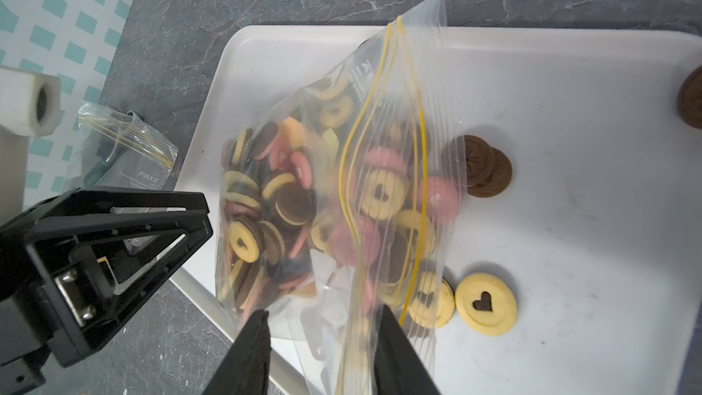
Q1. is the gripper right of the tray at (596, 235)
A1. no

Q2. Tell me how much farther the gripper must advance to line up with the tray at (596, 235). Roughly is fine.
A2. 6 centimeters or so.

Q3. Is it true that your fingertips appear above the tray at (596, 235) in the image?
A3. No.

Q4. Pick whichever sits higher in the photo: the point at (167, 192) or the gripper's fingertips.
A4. In the photo, the point at (167, 192) appears higher than the gripper's fingertips.

